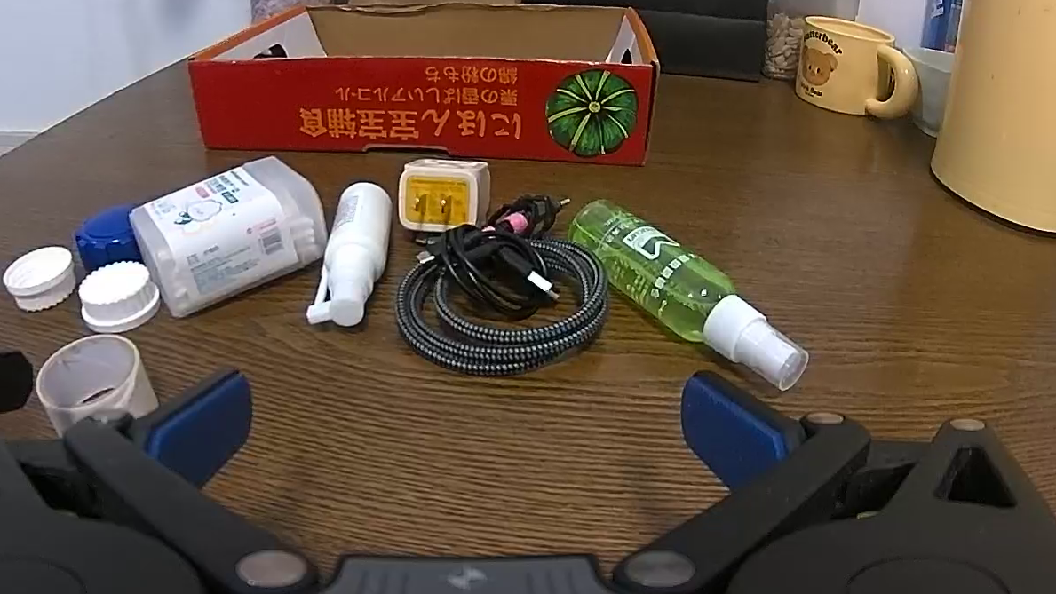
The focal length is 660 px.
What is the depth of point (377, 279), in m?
0.295
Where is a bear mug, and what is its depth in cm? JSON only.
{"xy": [845, 67], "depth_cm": 52.7}
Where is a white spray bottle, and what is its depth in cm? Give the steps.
Position in the image: (354, 254)
Endpoints: (326, 249), (385, 266)
Size in the image = sqrt((385 - 326)**2 + (266 - 249)**2) = 61 px
Physical size ~ 2.8 cm
Distance = focal length * physical size / size in the image = 660 * 2.8 / 61 = 30.3 cm
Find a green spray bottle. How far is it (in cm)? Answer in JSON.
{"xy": [681, 289], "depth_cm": 25.5}
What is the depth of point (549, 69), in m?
0.403
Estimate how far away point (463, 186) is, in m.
0.321
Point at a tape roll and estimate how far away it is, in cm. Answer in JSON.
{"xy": [92, 383], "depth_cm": 22.8}
